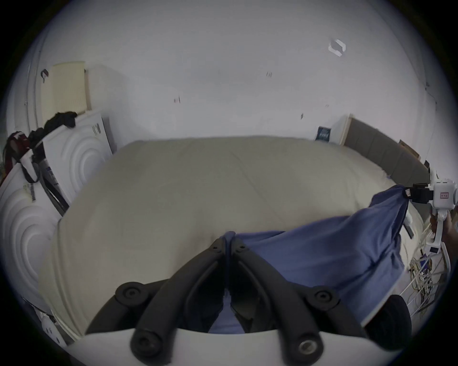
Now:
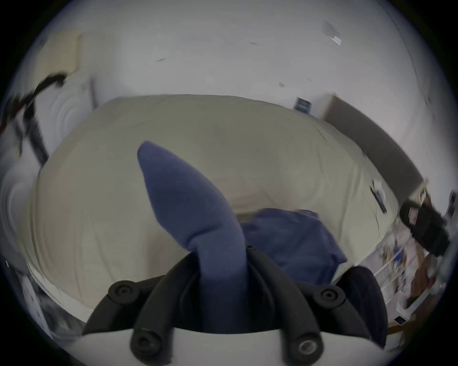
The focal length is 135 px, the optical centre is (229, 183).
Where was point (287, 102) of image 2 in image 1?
[310, 134]
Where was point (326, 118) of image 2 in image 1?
[346, 142]
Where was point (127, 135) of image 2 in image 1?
[161, 200]
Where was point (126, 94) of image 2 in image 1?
[144, 135]
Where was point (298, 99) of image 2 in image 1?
[319, 128]
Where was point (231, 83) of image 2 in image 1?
[254, 121]
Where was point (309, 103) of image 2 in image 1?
[329, 129]
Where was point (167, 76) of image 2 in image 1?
[187, 117]
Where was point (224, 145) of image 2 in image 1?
[276, 213]
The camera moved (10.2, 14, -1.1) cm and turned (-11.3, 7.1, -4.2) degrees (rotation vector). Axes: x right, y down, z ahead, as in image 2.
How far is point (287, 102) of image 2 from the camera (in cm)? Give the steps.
In image 1: (310, 134)
Lens distortion: too large to triangulate
Depth by eye ~ 103.8 cm
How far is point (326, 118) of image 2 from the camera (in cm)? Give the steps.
In image 1: (346, 142)
Lens distortion: too large to triangulate
Depth by eye ~ 103.8 cm
